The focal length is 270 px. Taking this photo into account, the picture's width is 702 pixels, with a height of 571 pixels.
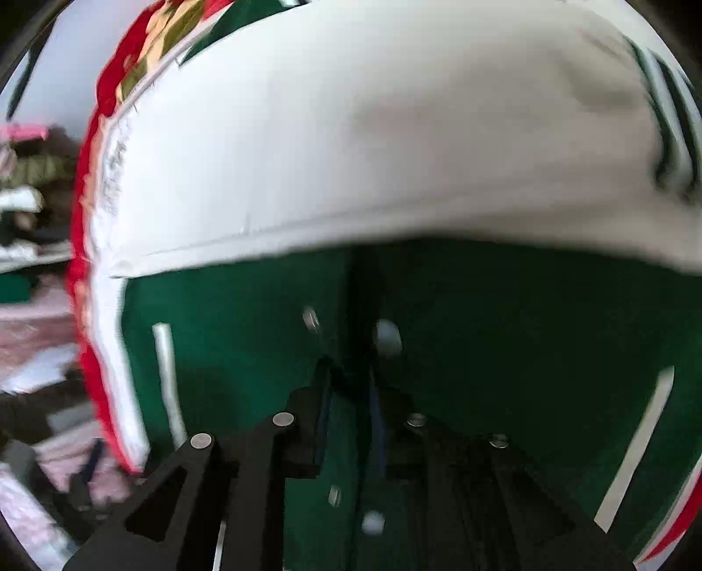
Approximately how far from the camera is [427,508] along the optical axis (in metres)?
0.047

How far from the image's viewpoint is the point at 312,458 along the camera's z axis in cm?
6.7

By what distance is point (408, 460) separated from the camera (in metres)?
0.066

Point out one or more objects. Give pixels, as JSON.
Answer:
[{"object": "jacket", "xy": [505, 330]}, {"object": "white sleeve", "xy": [373, 132]}]

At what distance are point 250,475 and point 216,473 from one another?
0.014m

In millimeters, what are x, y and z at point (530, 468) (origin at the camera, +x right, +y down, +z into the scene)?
(52, 48, 52)

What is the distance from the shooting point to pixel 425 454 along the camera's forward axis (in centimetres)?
6.5

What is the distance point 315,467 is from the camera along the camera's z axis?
0.066m

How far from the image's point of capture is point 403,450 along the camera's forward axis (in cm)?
6.9

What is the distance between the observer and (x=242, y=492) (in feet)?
0.161

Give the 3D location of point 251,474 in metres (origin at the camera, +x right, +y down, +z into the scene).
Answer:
(-0.025, 0.045, 0.055)

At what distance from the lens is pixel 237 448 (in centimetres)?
6.8
